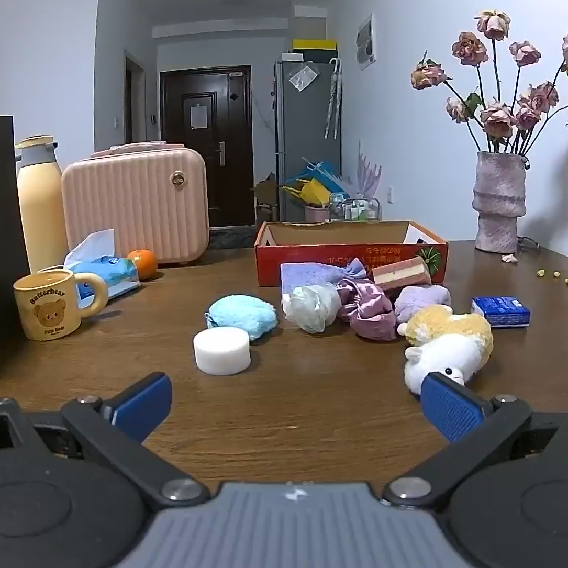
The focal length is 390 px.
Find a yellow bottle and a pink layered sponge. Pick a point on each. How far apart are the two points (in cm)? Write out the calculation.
Yellow bottle: at (39, 201), depth ~ 69.2 cm
Pink layered sponge: at (401, 272), depth ~ 50.9 cm
Offset across the image ~ 70.5 cm
Depth offset = 69.2 - 50.9 = 18.3 cm
Total distance = sqrt(offset across the image**2 + depth offset**2) = sqrt(70.5**2 + 18.3**2) = 72.8 cm
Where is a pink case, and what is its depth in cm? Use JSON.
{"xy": [137, 201], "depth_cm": 72.2}
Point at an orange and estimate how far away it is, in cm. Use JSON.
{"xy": [143, 262], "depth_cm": 68.9}
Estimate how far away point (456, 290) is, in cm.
62.6
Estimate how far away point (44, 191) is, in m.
0.694
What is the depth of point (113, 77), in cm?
283.2
